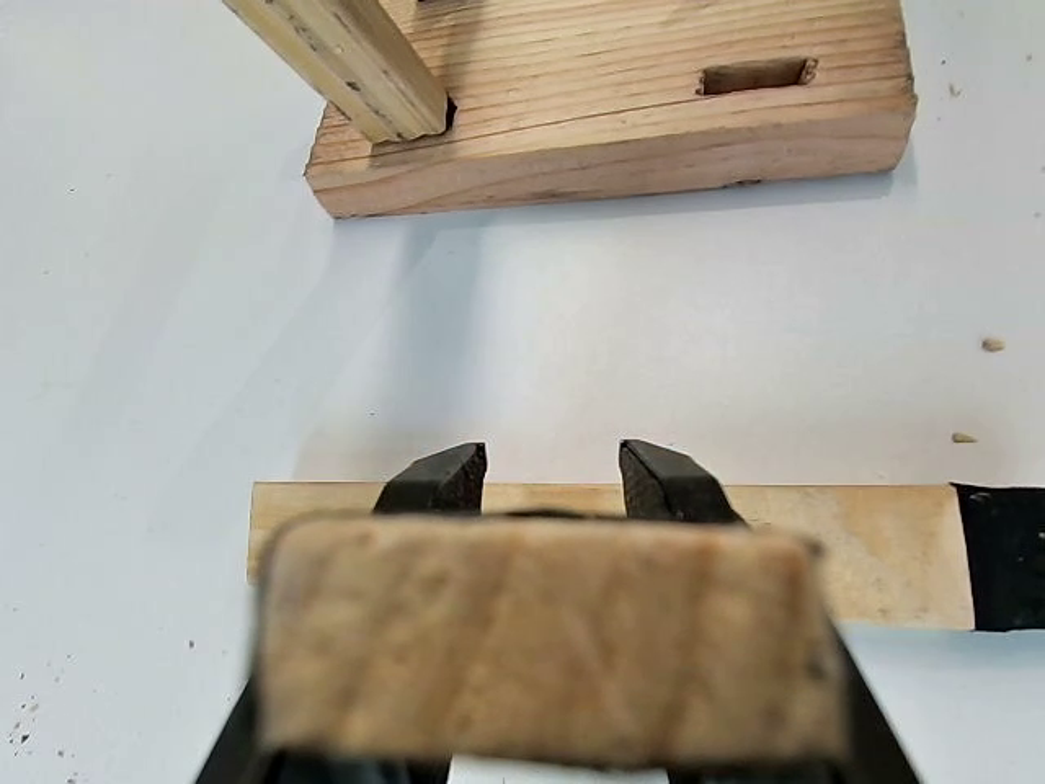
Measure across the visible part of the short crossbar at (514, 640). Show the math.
True size ≈ 6.4 cm
Endpoints: (254, 636), (837, 647)
Size in pixels = √((837 - 254)² + (647 - 636)²) = 583 px
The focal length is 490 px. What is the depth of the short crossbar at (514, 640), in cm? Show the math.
Distance from the camera = focal length · true size / size in pixels = 490 · 6.4 / 583 = 5.4 cm
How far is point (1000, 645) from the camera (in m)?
0.130
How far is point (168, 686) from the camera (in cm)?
18.2
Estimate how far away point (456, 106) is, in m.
0.208
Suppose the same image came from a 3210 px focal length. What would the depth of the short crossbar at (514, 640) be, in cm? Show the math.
Distance from the camera = focal length · true size / size in pixels = 3210 · 6.4 / 583 = 35.2 cm
